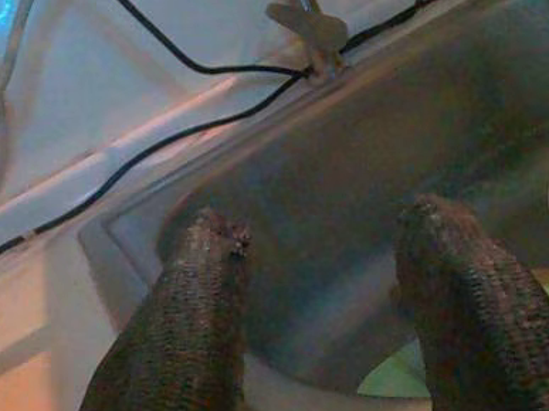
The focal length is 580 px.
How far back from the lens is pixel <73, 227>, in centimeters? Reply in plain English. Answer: Pixel <73, 227> is at a depth of 46.4 cm.
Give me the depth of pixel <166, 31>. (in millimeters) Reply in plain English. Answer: Relative to the camera, pixel <166, 31> sits at a depth of 509 mm.
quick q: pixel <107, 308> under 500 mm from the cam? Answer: Yes
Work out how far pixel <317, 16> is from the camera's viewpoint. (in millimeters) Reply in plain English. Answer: Relative to the camera, pixel <317, 16> sits at a depth of 477 mm.
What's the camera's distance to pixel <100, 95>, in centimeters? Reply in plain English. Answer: Along the camera's viewing axis, pixel <100, 95> is 50.3 cm out.
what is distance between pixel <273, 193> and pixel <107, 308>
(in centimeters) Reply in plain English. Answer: In the real scene, pixel <273, 193> and pixel <107, 308> are separated by 19.8 cm, point to point.
